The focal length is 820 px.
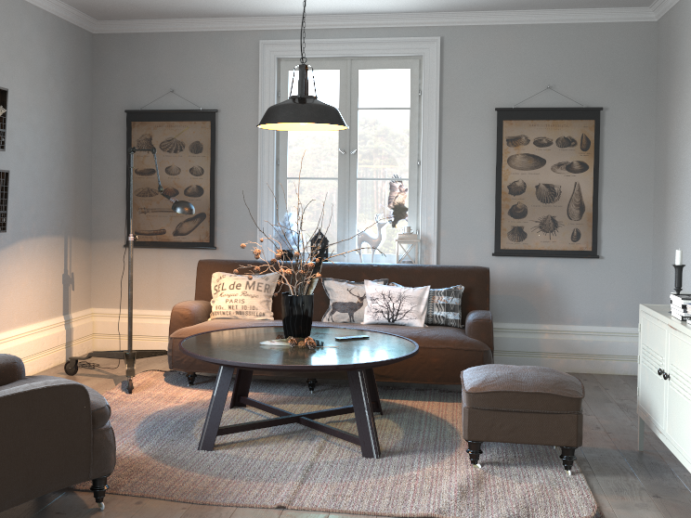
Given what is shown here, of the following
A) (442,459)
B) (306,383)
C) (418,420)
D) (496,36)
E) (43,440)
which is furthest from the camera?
(496,36)

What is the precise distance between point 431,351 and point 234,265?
5.61 feet

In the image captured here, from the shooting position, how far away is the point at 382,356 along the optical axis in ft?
13.6

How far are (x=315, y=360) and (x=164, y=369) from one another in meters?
2.45

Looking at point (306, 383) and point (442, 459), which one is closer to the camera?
point (442, 459)

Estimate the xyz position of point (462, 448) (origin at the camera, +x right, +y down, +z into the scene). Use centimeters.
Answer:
(59, 96, 425)

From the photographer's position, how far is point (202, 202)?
6.66 meters

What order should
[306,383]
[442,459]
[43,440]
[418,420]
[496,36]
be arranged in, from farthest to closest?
[496,36], [306,383], [418,420], [442,459], [43,440]

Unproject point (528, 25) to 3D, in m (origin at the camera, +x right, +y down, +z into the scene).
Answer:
(1.40, -1.78, 6.28)

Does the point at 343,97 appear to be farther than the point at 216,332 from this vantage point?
Yes

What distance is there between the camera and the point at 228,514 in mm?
3319

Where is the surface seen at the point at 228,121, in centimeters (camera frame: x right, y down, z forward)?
(-95, -112, 662)

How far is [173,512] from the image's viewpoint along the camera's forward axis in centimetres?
332

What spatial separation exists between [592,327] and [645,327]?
2206mm

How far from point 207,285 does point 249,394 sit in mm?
1058

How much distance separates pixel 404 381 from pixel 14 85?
3301 mm

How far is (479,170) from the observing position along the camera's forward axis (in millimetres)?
6396

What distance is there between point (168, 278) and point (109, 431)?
3558 mm

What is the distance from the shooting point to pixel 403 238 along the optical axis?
6326mm

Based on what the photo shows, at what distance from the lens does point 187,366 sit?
17.8 ft

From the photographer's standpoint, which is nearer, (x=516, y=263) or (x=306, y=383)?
(x=306, y=383)

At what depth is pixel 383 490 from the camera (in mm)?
3613

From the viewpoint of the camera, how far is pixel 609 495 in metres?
3.67
